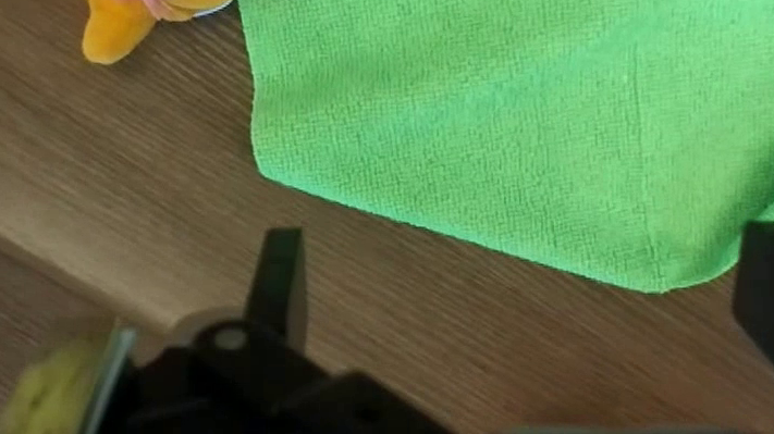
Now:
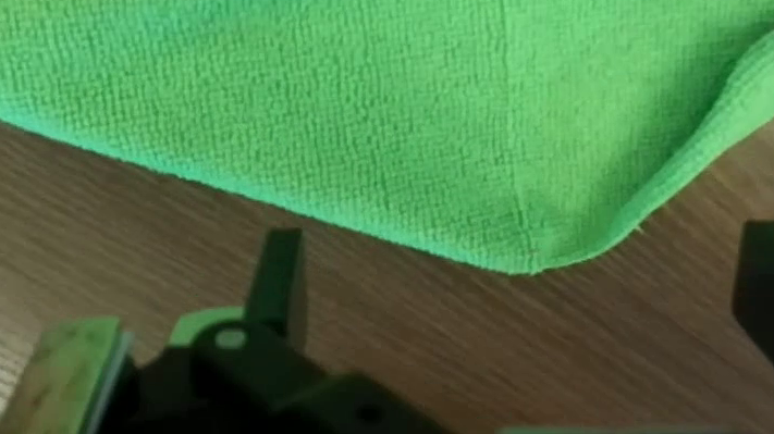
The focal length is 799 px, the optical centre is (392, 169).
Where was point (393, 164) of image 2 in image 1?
[560, 215]
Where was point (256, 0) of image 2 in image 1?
[465, 105]
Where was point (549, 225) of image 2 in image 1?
[673, 257]
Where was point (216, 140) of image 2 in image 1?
[437, 200]
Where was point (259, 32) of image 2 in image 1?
[466, 126]
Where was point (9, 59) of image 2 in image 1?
[307, 150]
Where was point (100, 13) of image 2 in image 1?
[364, 119]
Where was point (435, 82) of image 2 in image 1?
[590, 156]
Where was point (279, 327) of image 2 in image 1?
on the gripper
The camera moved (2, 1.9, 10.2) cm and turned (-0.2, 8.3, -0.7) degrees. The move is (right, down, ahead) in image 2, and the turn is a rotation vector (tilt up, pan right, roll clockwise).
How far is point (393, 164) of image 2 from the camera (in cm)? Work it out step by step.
Match in image 1: (560, 215)
Lens distortion: small
Without the rotation = (560, 215) rotated by (0.2, -8.3, 0.7) degrees = (441, 213)
Shift in y = 213 - 164 = 49 px
Pixels from centre = 213 - 169 = 44 px
Depth = (focal length · move down - pixels from centre · move ahead) / shift = (799 · 1.9 - 44 · 10.2) / 49 = (1518.1 - 448.8) / 49 = 1069.3 / 49 = 21.8 cm
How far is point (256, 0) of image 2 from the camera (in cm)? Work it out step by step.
Match in image 1: (465, 105)
Lens distortion: small
Without the rotation = (465, 105) rotated by (0.2, -8.3, 0.7) degrees = (350, 103)
Shift in y = 103 - 0 = 103 px
Pixels from centre = 103 - 169 = -66 px
Depth = (focal length · move down - pixels from centre · move ahead) / shift = (799 · 1.9 - (-66) · 10.2) / 103 = (1518.1 - (-673.2)) / 103 = 2191.3 / 103 = 21.3 cm
